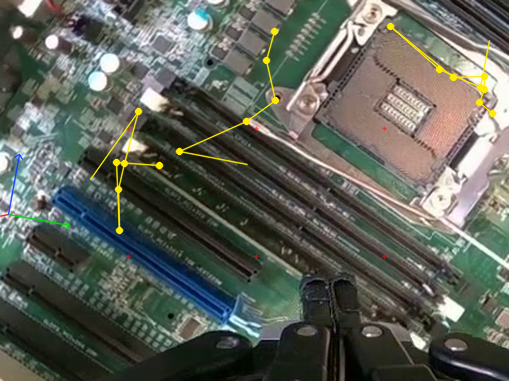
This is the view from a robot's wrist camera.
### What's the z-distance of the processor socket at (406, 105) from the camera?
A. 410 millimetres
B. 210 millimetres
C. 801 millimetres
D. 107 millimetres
B

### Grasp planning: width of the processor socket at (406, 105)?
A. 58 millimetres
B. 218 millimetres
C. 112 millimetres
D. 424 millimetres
A

